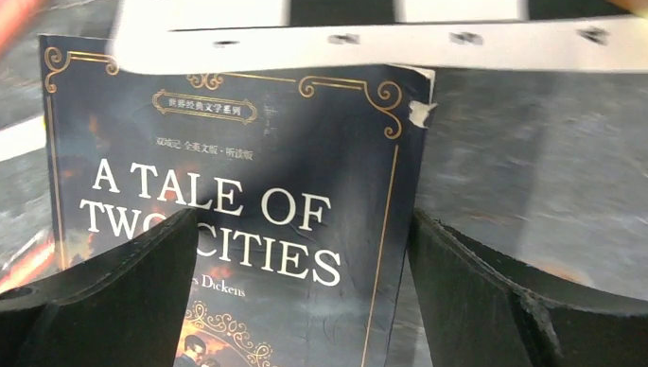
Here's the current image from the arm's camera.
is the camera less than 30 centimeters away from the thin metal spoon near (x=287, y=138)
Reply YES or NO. I don't see any thin metal spoon in this image.
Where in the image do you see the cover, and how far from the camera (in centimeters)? (x=238, y=197), 14.5 centimeters
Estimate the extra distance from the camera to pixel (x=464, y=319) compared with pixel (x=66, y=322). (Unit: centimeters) Around 3.2 centimeters deeper.
